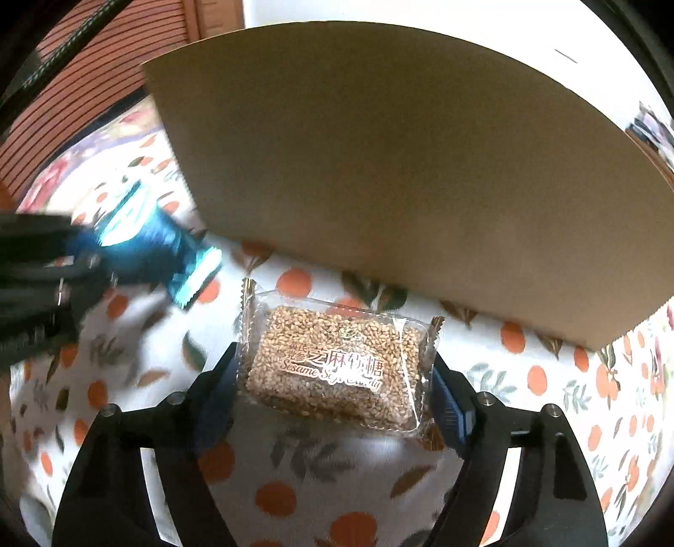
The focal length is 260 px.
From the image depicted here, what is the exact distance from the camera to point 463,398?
0.070m

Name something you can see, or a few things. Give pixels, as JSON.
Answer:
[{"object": "slatted wooden panel", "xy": [105, 63]}]

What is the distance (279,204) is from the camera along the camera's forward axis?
11.5 centimetres

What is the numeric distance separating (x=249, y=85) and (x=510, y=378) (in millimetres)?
181

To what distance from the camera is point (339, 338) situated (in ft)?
0.325

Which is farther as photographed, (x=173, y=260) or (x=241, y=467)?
(x=173, y=260)

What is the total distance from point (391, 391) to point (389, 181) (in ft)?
0.247

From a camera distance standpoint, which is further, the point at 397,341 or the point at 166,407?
the point at 397,341

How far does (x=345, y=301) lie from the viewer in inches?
5.46

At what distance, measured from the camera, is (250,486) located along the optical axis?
0.085 metres

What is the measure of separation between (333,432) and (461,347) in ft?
0.258

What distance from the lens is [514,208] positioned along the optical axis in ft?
0.230

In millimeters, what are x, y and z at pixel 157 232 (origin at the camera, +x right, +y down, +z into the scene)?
(-88, -24, 110)

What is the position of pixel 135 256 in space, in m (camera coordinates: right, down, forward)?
(-0.087, -0.010, 0.093)

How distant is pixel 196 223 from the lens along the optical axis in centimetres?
17.3

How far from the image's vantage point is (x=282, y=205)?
115 millimetres

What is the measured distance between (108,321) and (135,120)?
1.280ft

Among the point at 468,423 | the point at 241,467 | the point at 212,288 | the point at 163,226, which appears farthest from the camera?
the point at 212,288
